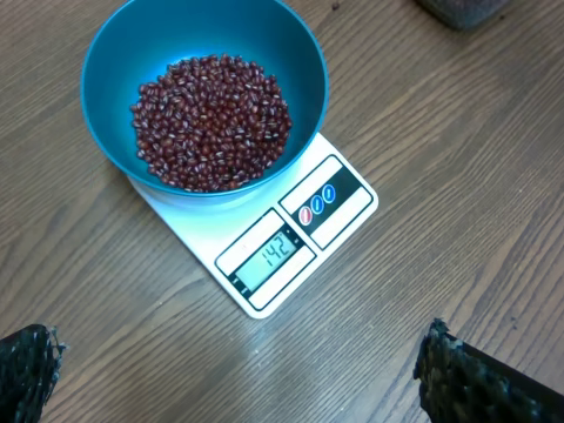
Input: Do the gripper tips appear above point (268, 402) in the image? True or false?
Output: True.
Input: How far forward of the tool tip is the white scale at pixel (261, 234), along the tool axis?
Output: 202 mm.
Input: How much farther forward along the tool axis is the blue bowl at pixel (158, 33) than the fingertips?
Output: Approx. 261 mm.
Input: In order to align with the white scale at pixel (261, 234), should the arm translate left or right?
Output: The answer is right.
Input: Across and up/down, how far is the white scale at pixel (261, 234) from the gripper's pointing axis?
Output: The gripper should go 16 mm right and 81 mm down.
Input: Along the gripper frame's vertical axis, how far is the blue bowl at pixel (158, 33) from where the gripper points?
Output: For the arm to point straight at the blue bowl at pixel (158, 33), its up/down shift in the gripper frame is 67 mm up.
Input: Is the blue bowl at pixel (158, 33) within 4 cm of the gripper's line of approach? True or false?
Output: False
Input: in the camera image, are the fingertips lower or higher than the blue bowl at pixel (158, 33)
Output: In the camera image, the fingertips appear lower than the blue bowl at pixel (158, 33).
